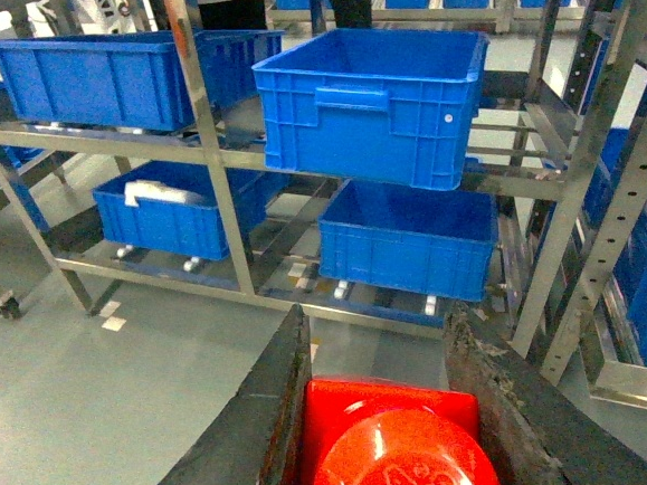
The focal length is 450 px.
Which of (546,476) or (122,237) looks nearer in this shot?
(546,476)

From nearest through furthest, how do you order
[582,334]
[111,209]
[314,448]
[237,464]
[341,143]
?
[237,464] → [314,448] → [341,143] → [582,334] → [111,209]

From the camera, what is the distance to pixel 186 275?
1.22 meters

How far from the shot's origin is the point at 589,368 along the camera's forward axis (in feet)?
2.92

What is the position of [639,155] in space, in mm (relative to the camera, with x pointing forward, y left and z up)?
(698, -497, 136)

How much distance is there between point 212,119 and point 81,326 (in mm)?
1011

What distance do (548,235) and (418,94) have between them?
38.3 centimetres

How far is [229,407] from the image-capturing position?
0.220ft

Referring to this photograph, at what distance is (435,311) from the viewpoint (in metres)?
1.09

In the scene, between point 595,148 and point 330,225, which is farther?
point 330,225

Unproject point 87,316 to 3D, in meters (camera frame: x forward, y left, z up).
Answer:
(1.504, 0.797, -0.252)

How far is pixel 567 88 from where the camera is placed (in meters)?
1.25

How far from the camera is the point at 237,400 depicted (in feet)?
0.22

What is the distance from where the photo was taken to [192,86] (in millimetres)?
806

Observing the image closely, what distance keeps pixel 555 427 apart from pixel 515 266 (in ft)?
4.33

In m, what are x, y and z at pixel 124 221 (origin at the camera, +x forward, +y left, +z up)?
(1.304, 0.581, 0.060)

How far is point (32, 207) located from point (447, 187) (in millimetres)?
1144

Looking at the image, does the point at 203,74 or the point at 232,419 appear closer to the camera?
the point at 232,419

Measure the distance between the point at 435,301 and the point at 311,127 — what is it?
0.60 meters

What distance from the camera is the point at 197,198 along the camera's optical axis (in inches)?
50.15

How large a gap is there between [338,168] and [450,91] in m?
0.21

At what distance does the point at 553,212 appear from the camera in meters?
0.77

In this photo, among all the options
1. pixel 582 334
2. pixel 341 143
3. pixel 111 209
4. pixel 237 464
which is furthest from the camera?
pixel 111 209
